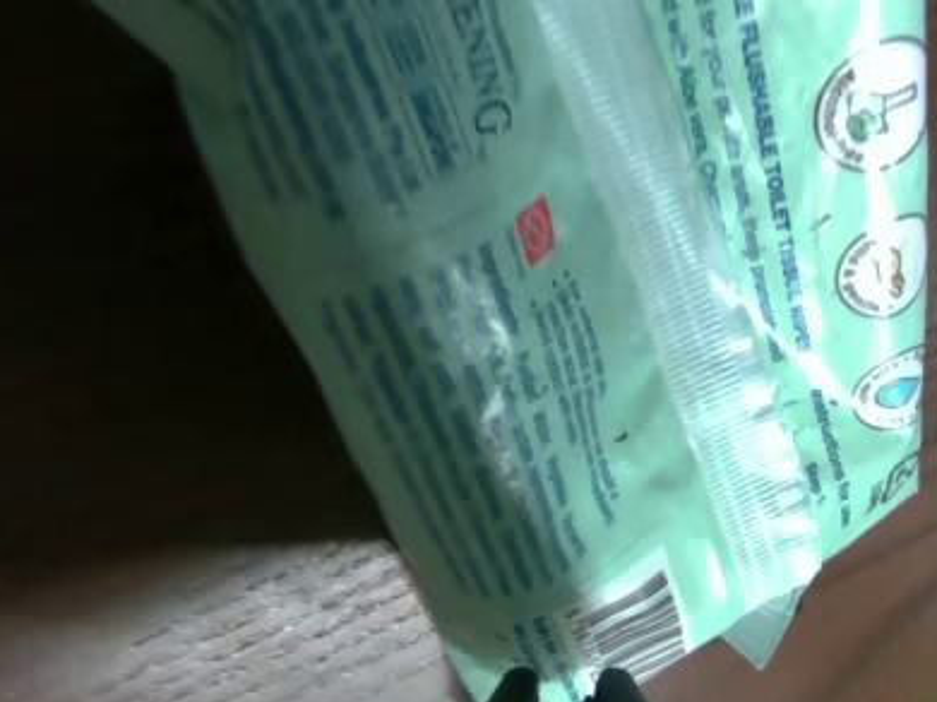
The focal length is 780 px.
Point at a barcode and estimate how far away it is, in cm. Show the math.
Pixel: (630, 628)
Endpoints: (598, 656), (676, 613)
Span in the image = √((676 - 598)² + (656 - 613)²) = 89 px
True span ≈ 1.1 cm
Distance from the camera = focal length · true span / span in the image = 780 · 1.1 / 89 = 9.6 cm
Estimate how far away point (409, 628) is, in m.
0.113
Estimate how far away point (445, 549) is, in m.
0.085
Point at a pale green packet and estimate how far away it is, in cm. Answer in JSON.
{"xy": [486, 253], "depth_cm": 7.0}
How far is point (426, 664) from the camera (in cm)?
11.7
